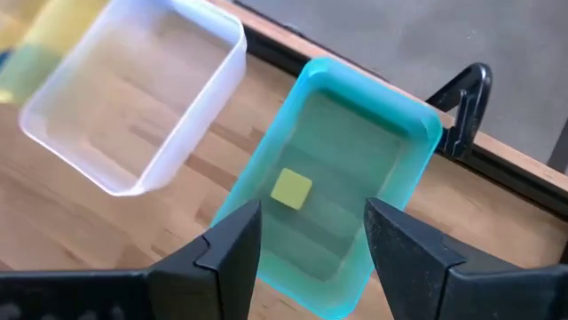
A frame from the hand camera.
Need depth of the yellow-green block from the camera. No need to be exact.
27 centimetres
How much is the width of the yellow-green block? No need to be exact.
3 centimetres
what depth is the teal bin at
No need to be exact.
30 centimetres
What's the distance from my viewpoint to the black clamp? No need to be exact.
28 centimetres
